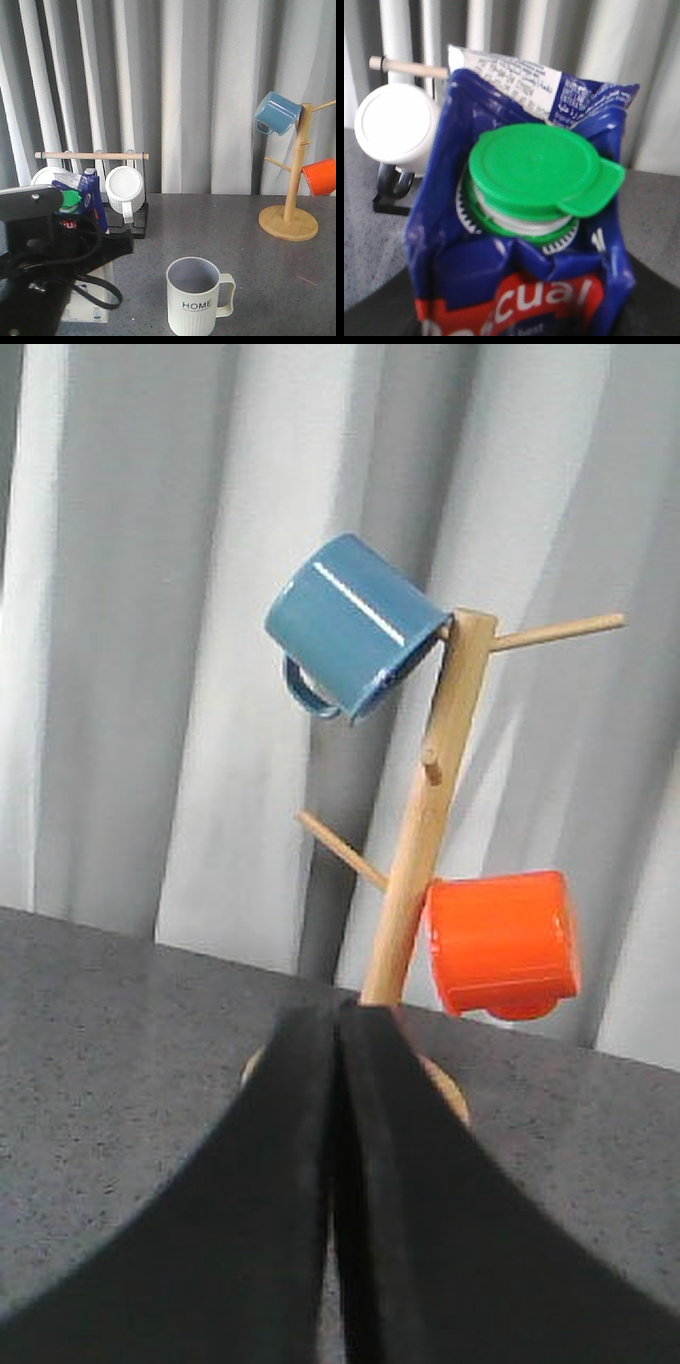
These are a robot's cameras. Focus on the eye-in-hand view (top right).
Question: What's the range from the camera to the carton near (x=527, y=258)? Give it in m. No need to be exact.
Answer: Close to 0.07 m.

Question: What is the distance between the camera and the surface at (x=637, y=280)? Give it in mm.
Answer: 75 mm, roughly.

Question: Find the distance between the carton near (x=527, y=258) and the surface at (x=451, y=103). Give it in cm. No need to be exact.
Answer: Around 4 cm.

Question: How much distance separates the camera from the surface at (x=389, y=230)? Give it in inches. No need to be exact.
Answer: The camera is 17 in from the surface at (x=389, y=230).

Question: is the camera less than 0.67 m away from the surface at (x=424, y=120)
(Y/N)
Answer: Y.

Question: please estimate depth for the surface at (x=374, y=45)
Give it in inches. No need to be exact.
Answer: Approximately 21 in.

